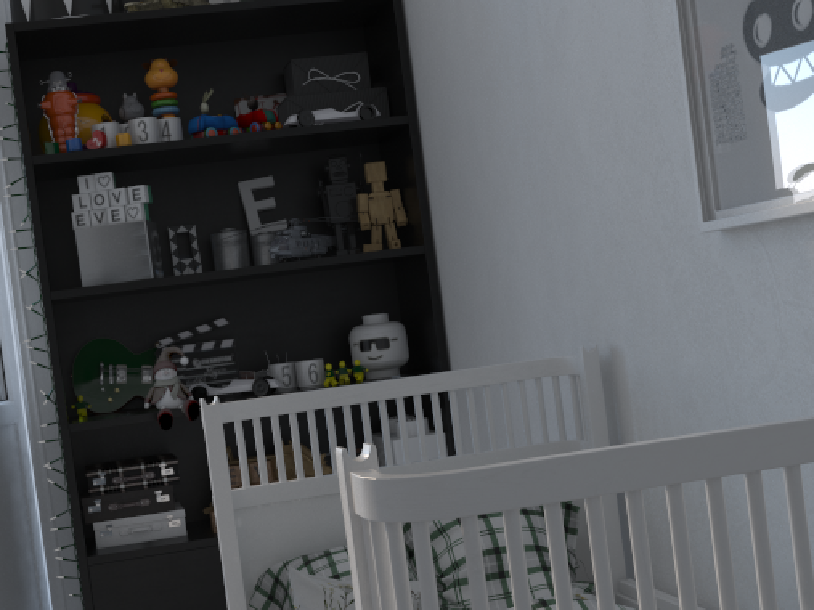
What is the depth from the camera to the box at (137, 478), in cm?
341.4
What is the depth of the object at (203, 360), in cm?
351.4
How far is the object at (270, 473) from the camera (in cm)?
351.3
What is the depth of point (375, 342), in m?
3.410
